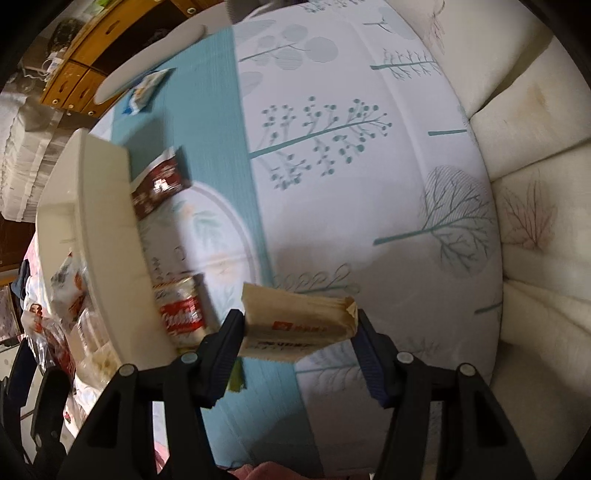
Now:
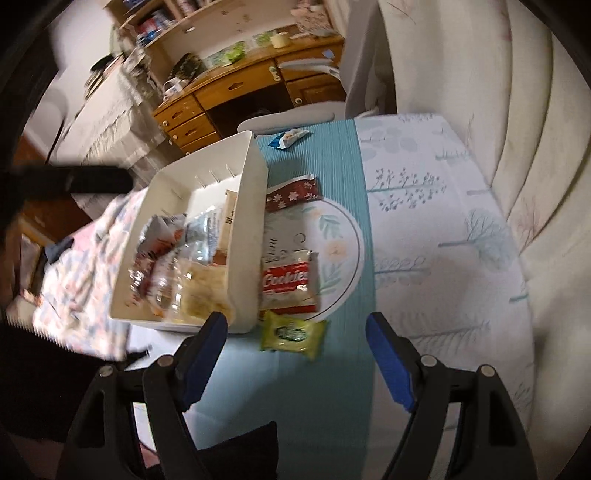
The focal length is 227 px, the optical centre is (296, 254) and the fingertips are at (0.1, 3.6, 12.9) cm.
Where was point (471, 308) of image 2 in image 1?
[418, 328]
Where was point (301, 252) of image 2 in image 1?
[183, 280]
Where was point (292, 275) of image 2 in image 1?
[184, 314]
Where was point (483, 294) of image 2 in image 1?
[438, 310]
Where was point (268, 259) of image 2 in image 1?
[158, 292]
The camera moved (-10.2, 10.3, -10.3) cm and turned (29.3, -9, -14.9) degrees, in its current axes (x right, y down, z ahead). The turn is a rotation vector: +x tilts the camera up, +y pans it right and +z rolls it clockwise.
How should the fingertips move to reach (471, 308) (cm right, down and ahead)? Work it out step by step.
Match in image 1: (418, 328)
Lens distortion: large, but it mostly cancels out here
Without the rotation = (418, 328) rotated by (-29.3, 9, 14.9) degrees = (488, 591)
Shift in y = 591 − 308 = 283 px
Pixels from centre = 591 − 254 = 337 px
Depth = (focal length × move down − pixels from centre × move ahead) ÷ shift = (227 × 10.3 − 337 × (-10.3)) ÷ 283 = (2338.1 − (-3471.1)) ÷ 283 = 5809.2 ÷ 283 = 20.5 cm
Right of the camera ≈ 20.9 cm
Down from the camera ≈ 6.4 cm
From the fingertips = (right, down, depth) − fingertips = (20.9, 6.4, 20.5) − (0.1, 3.6, 12.9) = (20.8, 2.8, 7.6) cm
Would closing now pinch that exact spot? no
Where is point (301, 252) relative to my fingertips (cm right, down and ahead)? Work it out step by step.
Match in image 1: (183, 280)
Lens distortion: small
Without the rotation = (183, 280) rotated by (-29.3, 9, 14.9) degrees = (191, 377)
Shift in y = 377 − 252 = 125 px
Pixels from centre = 377 − 254 = 123 px
Depth = (focal length × move down − pixels from centre × move ahead) ÷ shift = (227 × 10.3 − 123 × (-10.3)) ÷ 125 = (2338.1 − (-1266.9)) ÷ 125 = 3605 ÷ 125 = 28.8 cm
Right of the camera = (x − centre x) × depth ÷ focal length = (301 − 296) × 28.8 ÷ 227 = 0.6 cm
Down from the camera = (y − centre y) × depth ÷ focal length = (252 − 254) × 28.8 ÷ 227 = -0.3 cm
From the fingertips = (right, down, depth) − fingertips = (0.6, -0.3, 28.8) − (0.1, 3.6, 12.9) = (0.5, -3.9, 15.9) cm
Would closing now pinch that exact spot? no
